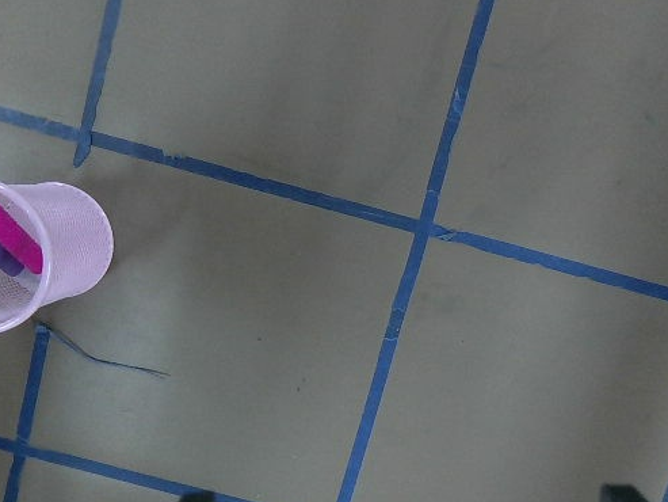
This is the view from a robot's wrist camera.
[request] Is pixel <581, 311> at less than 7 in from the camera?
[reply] Nope
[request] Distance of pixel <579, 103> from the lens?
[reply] About 17.0 in
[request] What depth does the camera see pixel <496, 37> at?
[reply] About 16.9 in
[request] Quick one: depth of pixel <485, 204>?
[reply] About 17.4 in
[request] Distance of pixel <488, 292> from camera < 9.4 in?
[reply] Nope
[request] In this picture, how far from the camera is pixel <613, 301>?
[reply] About 17.5 in
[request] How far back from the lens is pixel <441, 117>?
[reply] About 17.2 in
